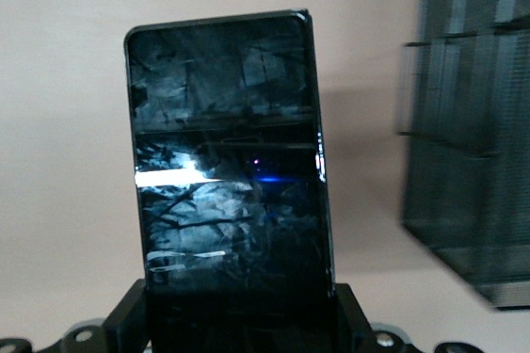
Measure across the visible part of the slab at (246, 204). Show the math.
True size: about 7.4 cm
Endpoints: (140, 216), (328, 196)
Size in pixels = sqrt((328 - 140)^2 + (216 - 196)^2) = 189 px
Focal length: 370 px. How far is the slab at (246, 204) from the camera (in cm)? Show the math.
Depth = focal length * true size / size in pixels = 370 * 7.4 / 189 = 14.5 cm
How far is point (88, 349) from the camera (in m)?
0.105
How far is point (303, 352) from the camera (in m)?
0.142
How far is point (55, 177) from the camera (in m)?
0.353
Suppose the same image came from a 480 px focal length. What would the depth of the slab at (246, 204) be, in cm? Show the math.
Depth = focal length * true size / size in pixels = 480 * 7.4 / 189 = 18.8 cm
